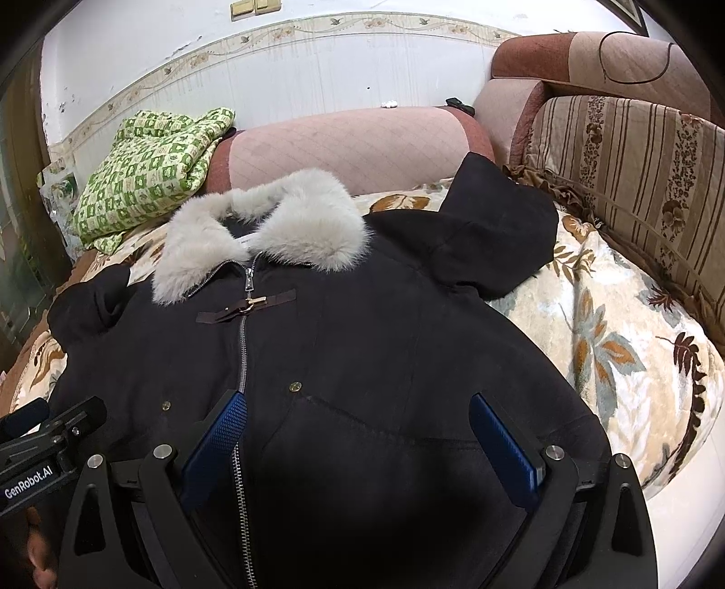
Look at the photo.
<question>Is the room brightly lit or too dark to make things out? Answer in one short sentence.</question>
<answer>The room is brightly lit.</answer>
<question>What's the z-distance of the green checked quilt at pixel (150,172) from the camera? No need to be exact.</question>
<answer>Approximately 47 centimeters.</answer>
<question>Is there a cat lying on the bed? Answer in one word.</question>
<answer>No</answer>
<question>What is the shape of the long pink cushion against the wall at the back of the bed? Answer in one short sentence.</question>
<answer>It is a long, rounded shape, like a cylinder.</answer>
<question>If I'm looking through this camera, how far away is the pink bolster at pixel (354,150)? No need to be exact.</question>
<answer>Approximately 60 centimeters.</answer>
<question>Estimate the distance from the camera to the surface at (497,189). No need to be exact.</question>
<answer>Approximately 31 centimeters.</answer>
